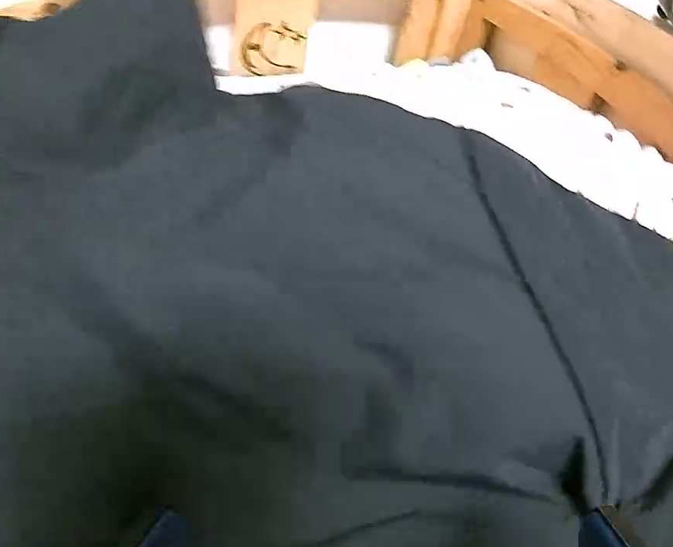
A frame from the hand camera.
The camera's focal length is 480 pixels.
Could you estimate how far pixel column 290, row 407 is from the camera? 0.123 m
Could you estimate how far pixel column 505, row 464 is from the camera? 0.120 m
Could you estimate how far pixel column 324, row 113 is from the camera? 0.185 m
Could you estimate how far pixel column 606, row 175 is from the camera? 0.260 m
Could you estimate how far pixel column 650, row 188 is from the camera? 0.257 m
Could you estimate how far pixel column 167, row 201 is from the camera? 0.152 m
